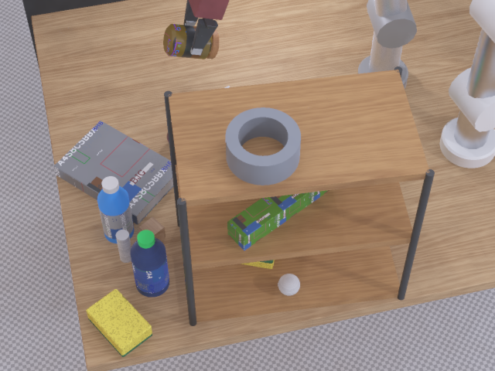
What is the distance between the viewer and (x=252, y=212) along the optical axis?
1694 mm

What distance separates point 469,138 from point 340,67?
13.78 inches

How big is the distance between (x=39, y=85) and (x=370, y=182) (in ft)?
6.020

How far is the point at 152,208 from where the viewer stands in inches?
78.25

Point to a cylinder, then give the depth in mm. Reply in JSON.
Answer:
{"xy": [124, 245], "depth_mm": 1866}

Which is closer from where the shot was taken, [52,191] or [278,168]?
[278,168]

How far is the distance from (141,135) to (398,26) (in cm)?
56.5

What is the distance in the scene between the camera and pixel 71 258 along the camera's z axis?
6.302 feet

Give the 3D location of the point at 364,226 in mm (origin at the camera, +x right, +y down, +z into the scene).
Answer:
(198, 70, 1724)

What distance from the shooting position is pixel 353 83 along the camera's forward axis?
167.2cm

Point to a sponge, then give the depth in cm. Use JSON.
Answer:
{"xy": [119, 322], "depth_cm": 180.2}

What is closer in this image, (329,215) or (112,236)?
(329,215)

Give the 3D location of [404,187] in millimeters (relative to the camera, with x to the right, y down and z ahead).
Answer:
(310, 4, 2017)

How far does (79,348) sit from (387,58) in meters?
1.132

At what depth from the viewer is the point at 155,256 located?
1.783 m

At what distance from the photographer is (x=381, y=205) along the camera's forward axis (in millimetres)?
1749

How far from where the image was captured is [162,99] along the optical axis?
84.87 inches

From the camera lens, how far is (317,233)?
1717 millimetres

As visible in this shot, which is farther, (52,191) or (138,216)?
(52,191)
